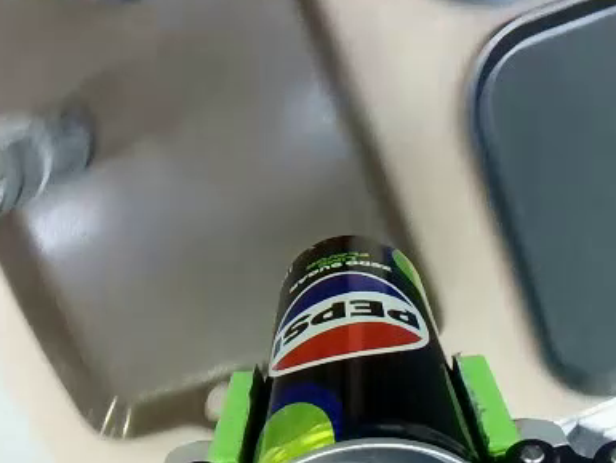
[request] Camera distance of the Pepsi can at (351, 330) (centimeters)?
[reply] 13.6
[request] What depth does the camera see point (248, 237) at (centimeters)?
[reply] 37.5
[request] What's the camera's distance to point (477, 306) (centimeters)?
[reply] 36.9
